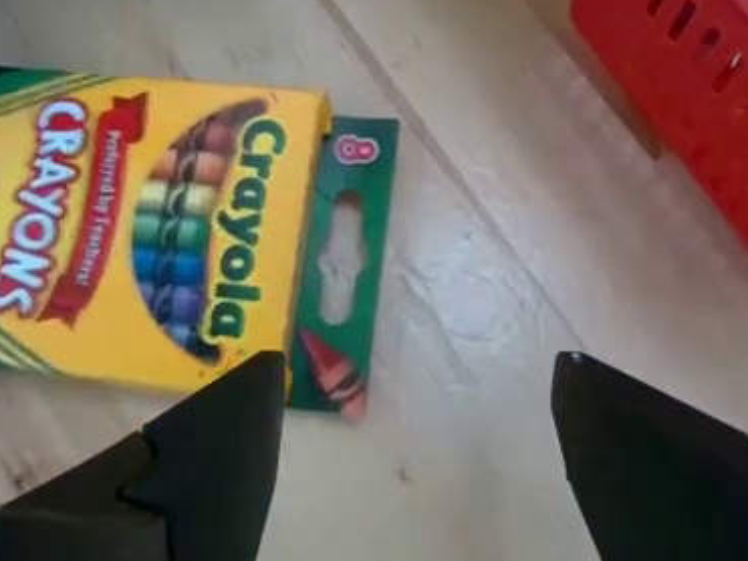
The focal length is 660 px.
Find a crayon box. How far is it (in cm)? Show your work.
Location: (85, 241)
Endpoints: (62, 372), (102, 77)
Span in pixels = √((102 − 62)² + (372 − 77)²) = 298 px
Actual span ≈ 7.0 cm
Distance = focal length × actual span ÷ span in pixels = 660 × 7.0 ÷ 298 = 15.5 cm
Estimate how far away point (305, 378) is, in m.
0.139
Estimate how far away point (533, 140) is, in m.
0.157
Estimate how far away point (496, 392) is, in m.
0.139
